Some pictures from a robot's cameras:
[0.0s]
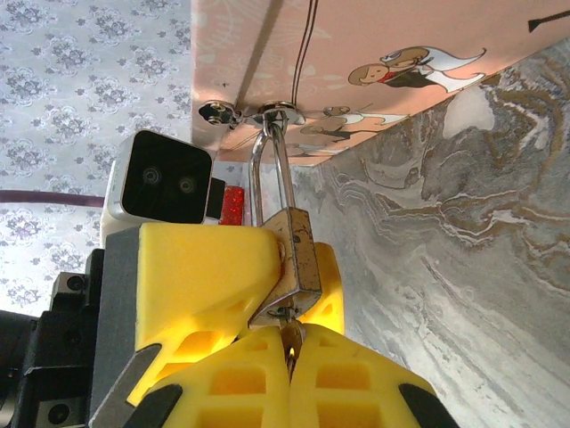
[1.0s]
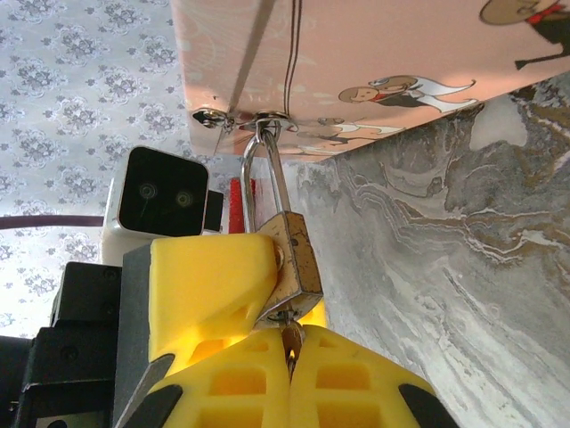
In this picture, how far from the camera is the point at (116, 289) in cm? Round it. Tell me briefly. Estimated at 13cm.
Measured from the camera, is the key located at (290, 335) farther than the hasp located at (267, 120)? No.
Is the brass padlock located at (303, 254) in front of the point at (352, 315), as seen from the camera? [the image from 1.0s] Yes.
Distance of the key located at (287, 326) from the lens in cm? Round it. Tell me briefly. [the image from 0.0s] Roughly 9cm from the viewpoint.
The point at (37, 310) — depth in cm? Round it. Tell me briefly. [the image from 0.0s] Depth: 57cm.
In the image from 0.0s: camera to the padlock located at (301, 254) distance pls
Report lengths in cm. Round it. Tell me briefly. The camera is 9cm from the padlock located at (301, 254).
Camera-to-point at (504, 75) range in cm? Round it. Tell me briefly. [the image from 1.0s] Estimated at 9cm.
